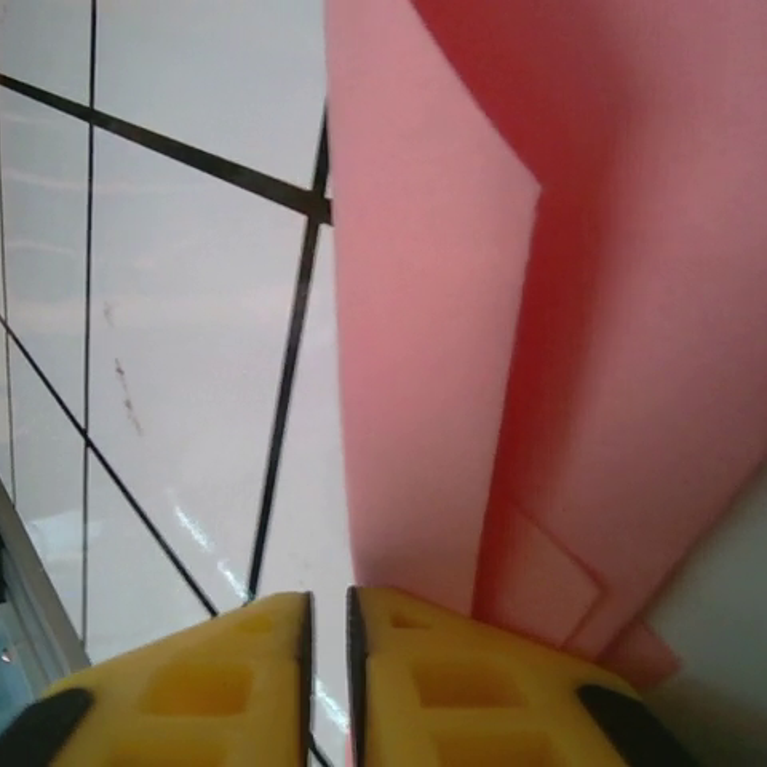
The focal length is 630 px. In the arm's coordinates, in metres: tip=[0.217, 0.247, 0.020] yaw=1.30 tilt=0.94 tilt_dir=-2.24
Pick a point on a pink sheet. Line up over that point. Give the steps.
Pink sheet: pixel (665, 358)
Where the gripper would land: (390, 598)
Gap right in the image ≈ 0.041 m
Gap up in the image ≈ 0.042 m
Image right, in the arm's axes = (cos(yaw), sin(yaw)) = (cos(1.30), sin(1.30)) = (0.267, 0.964)
Image up, in the arm's axes = (-sin(yaw), cos(yaw)) = (-0.964, 0.267)
Move = gap right × image right + gap up × image up = 0.041 × (0.267, 0.964) + 0.042 × (-0.964, 0.267) = (-0.030, 0.051) m
Target = tip + move = (0.217, 0.247) + (-0.030, 0.051) = (0.187, 0.298) m
Distance to move = √((-0.030)² + 0.051²) = 0.059 m
Lined up before the move (within 0.02 m)? 0.059 ≥ 0.02, so no
